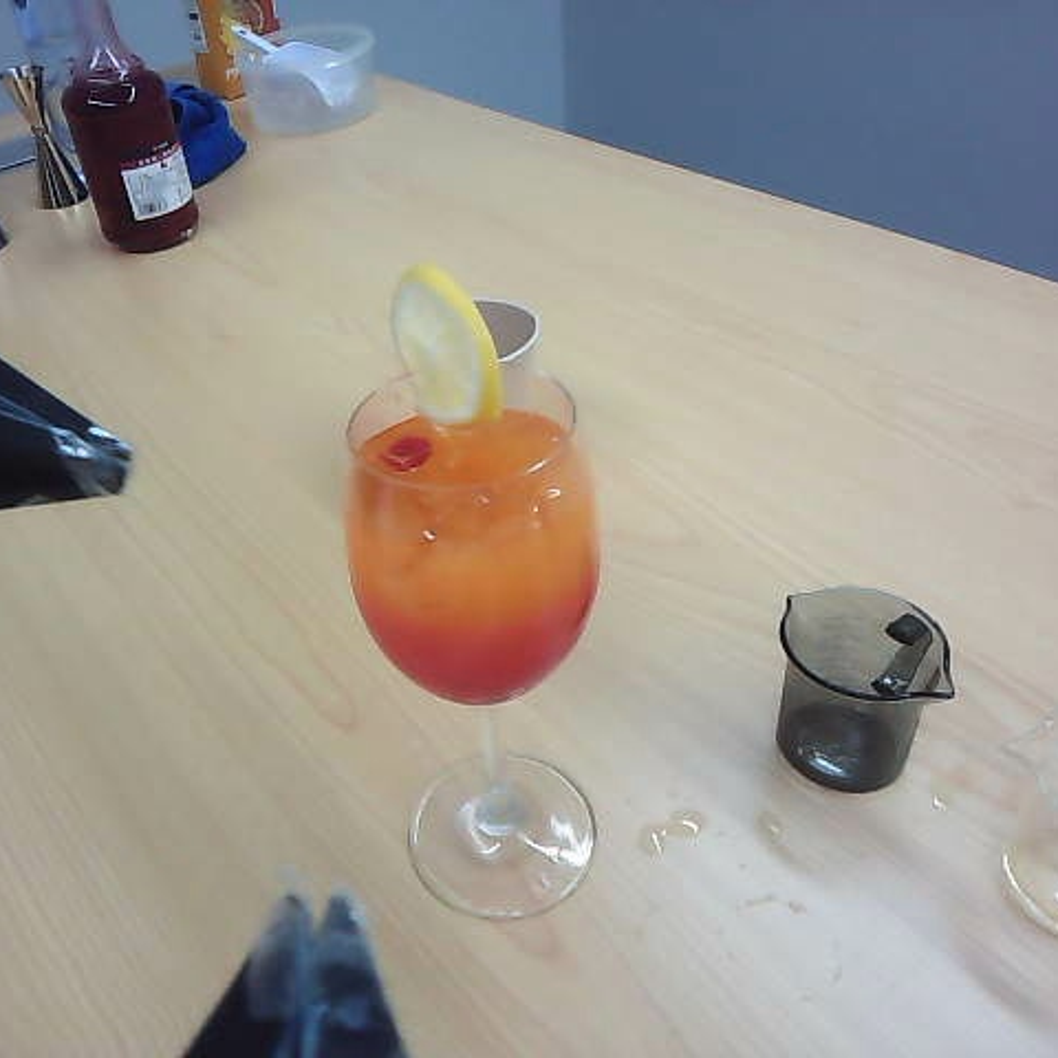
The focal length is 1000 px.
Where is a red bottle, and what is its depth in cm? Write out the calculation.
Position in the image: (131, 137)
Endpoints: (75, 139), (169, 109)
Size in the image = sqrt((169 - 75)^2 + (139 - 109)^2) = 99 px
Real size ≈ 8.3 cm
Depth = focal length * real size / size in the image = 1000 * 8.3 / 99 = 83.8 cm
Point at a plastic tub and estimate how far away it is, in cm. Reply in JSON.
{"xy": [300, 80], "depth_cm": 107.6}
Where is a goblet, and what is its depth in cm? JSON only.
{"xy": [474, 549], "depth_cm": 26.6}
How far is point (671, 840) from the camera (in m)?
0.393
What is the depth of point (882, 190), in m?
1.732
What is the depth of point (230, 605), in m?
0.528
